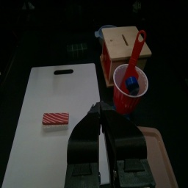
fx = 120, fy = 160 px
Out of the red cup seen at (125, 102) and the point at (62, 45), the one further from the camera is the point at (62, 45).
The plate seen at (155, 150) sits 33.4 cm from the camera.
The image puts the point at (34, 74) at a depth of 46.9 cm.
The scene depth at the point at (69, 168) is 6.9 cm.
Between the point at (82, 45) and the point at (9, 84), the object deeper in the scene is the point at (82, 45).
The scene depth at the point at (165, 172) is 30.5 cm.
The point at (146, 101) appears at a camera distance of 42.5 cm.
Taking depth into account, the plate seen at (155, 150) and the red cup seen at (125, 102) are 14.0 cm apart.
